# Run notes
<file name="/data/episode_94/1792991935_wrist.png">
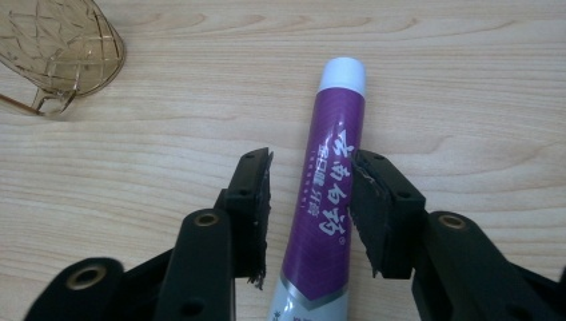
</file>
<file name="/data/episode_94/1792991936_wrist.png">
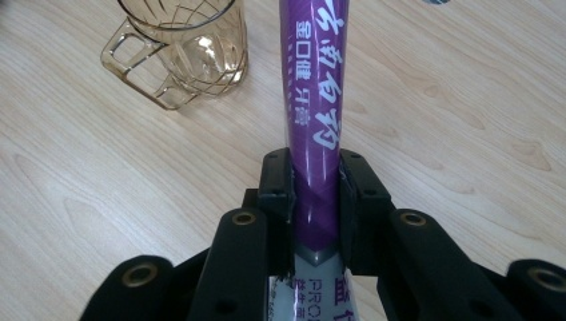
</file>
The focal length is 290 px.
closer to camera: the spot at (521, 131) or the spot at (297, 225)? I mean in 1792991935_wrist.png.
spot at (297, 225)
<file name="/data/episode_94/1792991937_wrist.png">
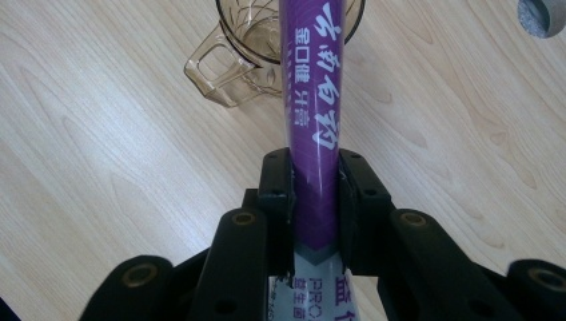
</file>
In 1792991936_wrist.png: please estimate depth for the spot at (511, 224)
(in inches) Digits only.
9.9
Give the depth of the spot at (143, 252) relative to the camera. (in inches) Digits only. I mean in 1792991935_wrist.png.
6.7
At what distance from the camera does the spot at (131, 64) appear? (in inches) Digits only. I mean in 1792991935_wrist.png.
9.1
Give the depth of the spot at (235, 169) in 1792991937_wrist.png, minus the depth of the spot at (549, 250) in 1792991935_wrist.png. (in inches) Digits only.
3.8
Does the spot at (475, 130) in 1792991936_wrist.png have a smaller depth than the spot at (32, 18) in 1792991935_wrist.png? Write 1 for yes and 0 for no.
0
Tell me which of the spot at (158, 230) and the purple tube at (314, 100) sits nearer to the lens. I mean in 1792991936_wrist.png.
purple tube at (314, 100)
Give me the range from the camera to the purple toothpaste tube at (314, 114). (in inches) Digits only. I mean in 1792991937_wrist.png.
3.3
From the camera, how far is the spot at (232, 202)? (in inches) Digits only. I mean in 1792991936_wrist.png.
9.6
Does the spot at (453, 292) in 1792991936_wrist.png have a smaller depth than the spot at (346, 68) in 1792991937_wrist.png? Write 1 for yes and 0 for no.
1
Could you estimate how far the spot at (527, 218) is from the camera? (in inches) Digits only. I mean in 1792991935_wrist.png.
6.0
